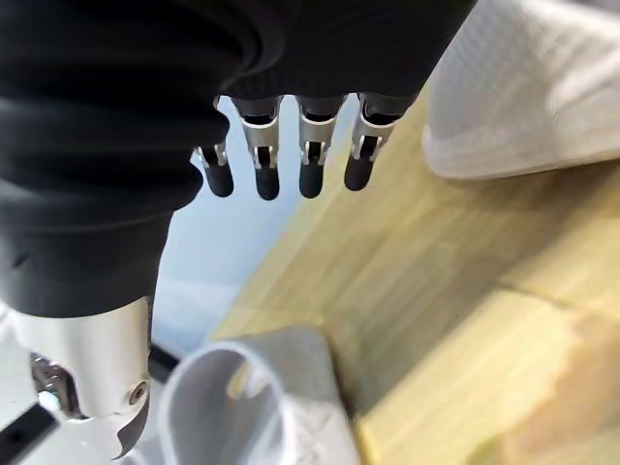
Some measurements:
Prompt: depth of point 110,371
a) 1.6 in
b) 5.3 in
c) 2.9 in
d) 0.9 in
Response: c)

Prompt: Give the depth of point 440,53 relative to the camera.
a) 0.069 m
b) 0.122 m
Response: a)

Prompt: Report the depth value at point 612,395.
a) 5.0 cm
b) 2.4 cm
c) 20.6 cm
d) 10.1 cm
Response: d)

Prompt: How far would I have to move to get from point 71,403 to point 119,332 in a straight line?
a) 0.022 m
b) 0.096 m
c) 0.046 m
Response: a)

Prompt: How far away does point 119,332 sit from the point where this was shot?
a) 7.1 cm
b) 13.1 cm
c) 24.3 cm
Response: a)

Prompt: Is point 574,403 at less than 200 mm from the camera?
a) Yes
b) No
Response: a)

